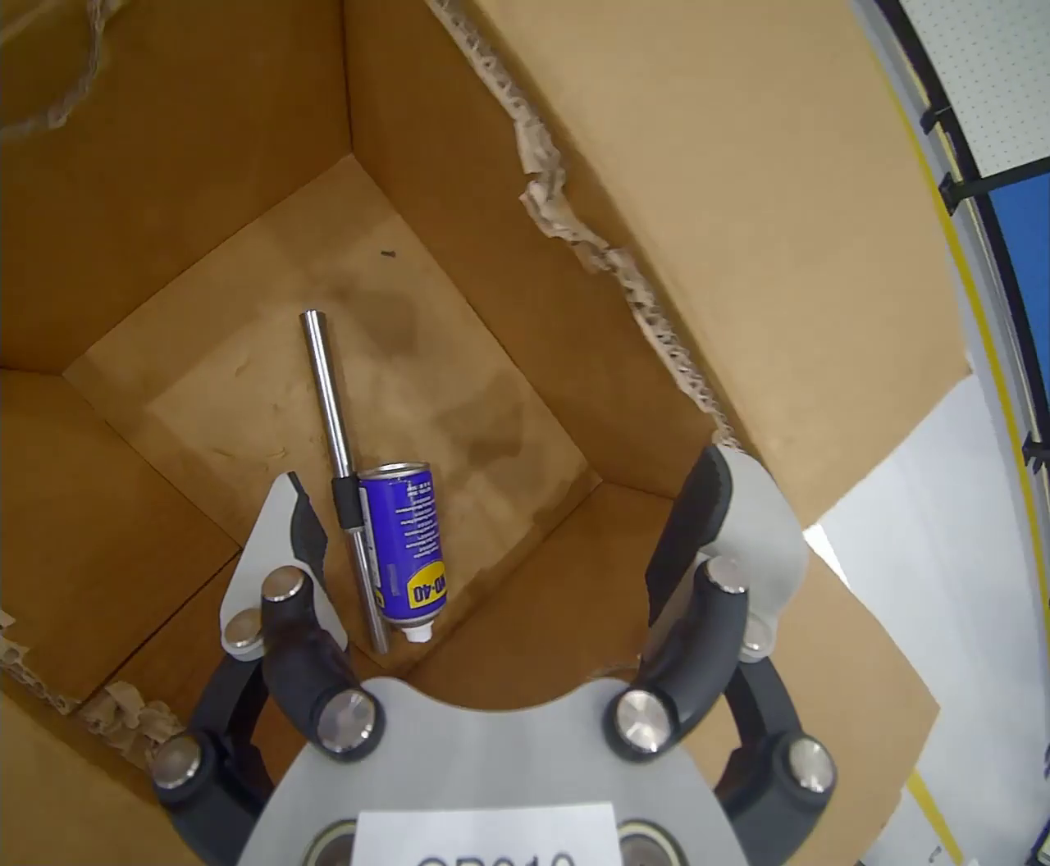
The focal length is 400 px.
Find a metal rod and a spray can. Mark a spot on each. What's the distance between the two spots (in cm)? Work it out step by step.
Metal rod: pixel (315, 325), depth ≈ 23.9 cm
Spray can: pixel (399, 503), depth ≈ 22.7 cm
Gap across the image ≈ 11.9 cm
Depth gap = 23.9 − 22.7 = 1.2 cm
Distance = √(gap across the image² + depth gap²) = √(11.9² + 1.2²) = 12.0 cm
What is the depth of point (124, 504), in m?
0.186
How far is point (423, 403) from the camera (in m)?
0.269
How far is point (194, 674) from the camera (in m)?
0.156
